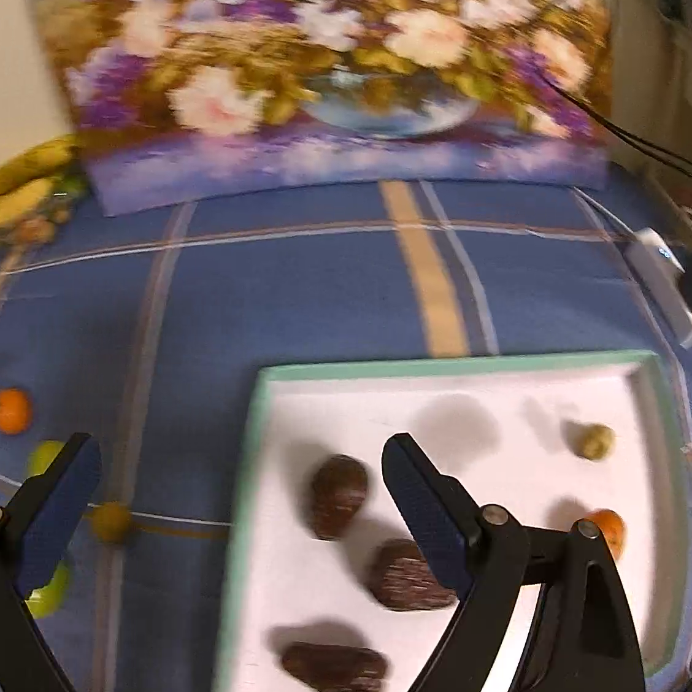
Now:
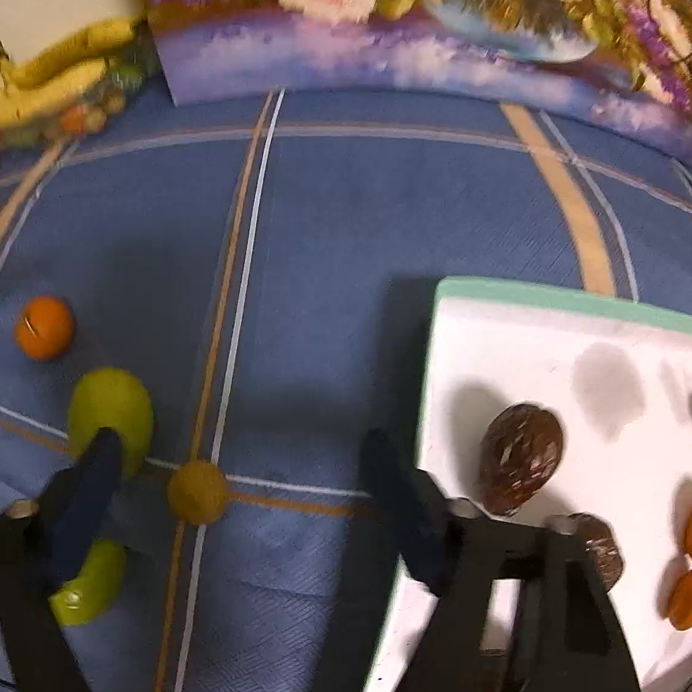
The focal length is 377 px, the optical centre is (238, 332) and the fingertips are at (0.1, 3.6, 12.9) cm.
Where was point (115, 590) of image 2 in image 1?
[61, 594]
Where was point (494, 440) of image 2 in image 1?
[307, 484]
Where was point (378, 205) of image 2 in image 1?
[254, 299]
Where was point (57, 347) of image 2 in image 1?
[20, 424]
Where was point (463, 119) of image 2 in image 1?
[337, 210]
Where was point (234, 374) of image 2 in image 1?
[143, 440]
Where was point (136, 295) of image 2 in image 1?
[75, 384]
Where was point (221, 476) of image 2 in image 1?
[130, 513]
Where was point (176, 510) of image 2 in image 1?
[100, 537]
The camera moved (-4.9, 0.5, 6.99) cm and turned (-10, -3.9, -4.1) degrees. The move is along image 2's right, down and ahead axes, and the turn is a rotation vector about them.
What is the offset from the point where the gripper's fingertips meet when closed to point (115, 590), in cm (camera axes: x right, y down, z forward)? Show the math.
Match in image 1: (61, 594)
Lens distortion: too large to triangulate
Estimated depth ≈ 12.7 cm
Right of the camera ≈ -5.3 cm
Down from the camera ≈ 11.0 cm
From the fingertips = (right, down, depth) - fingertips = (-5.3, 11.0, 12.7) - (0.1, 3.6, 12.9) = (-5.4, 7.4, -0.2) cm
Between the fingers? no
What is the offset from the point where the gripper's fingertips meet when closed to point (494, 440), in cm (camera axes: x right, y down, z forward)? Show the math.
Match in image 1: (307, 484)
Lens distortion: too large to triangulate
Estimated depth ≈ 11.1 cm
Right of the camera ≈ 9.4 cm
Down from the camera ≈ 3.9 cm
From the fingertips = (right, down, depth) - fingertips = (9.4, 3.9, 11.1) - (0.1, 3.6, 12.9) = (9.3, 0.3, -1.8) cm
Between the fingers? no
